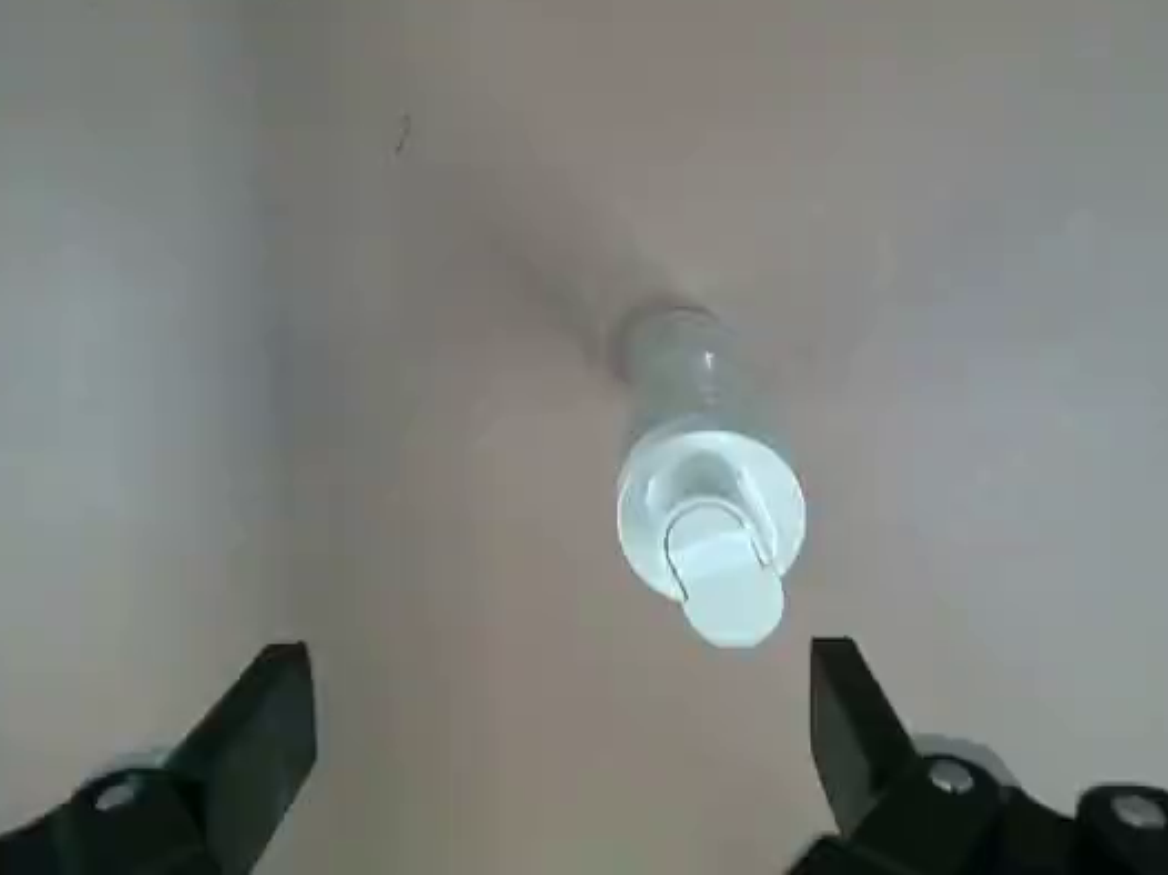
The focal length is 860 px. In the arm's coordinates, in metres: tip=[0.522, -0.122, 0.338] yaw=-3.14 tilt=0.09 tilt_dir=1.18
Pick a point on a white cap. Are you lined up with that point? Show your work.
White cap: at (709, 498)
Going straight down, the gripper lands at: (622, 326)
Error right in the image ≈ 0.032 m
Error up in the image ≈ -0.007 m
Image right, in the arm's axes = (cos(yaw), sin(yaw)) = (cos(-3.14), sin(-3.14)) = (-1.000, -0.002)
Image up, in the arm's axes = (-sin(yaw), cos(yaw)) = (0.002, -1.000)
Move = error right * image right + error up * image up = 0.032 * (-1.000, -0.002) + (-0.007) * (0.002, -1.000) = (-0.032, 0.007) m
New position = tip + move = (0.522, -0.122) + (-0.032, 0.007) = (0.490, -0.115) m
Distance to move = sqrt((-0.032)^2 + 0.007^2) = 0.033 m
Lined up (within 0.02 m)? 0.033 >= 0.02, so no
